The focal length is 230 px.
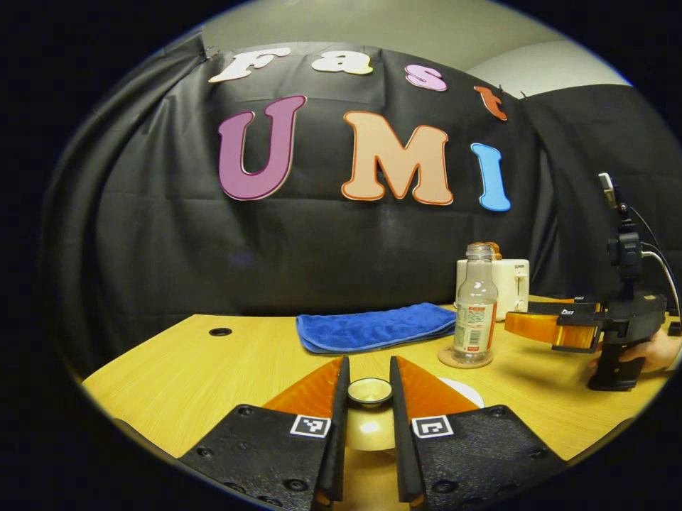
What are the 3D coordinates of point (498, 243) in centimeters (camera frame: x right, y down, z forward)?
(51.7, -5.1, 62.2)

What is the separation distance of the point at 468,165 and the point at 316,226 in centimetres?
54.8

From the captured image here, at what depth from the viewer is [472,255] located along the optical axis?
0.931ft

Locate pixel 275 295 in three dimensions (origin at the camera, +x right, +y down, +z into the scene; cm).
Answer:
(-17.4, 11.9, 57.9)

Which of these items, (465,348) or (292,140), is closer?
(465,348)

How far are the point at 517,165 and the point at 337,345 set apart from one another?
0.990 metres

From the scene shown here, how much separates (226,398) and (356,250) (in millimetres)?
484

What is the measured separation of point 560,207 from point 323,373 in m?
1.085

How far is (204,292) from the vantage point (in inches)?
21.28

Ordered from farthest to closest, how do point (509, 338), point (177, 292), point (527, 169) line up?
point (527, 169) > point (177, 292) > point (509, 338)

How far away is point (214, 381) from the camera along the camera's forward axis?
0.229 metres

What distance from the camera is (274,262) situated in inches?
22.47

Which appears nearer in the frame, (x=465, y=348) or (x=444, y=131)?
(x=465, y=348)

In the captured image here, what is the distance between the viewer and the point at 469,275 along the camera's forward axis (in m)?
0.285

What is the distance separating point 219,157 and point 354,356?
64.1 centimetres

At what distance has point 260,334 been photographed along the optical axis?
1.466 ft

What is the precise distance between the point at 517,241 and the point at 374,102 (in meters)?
0.740

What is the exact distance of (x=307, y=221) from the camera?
1.873 feet

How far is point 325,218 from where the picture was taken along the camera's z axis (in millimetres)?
576

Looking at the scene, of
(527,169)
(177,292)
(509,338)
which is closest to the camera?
(509,338)

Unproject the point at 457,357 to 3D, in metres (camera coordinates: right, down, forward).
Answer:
(0.166, 0.171, 0.271)

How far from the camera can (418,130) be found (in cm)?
59.1
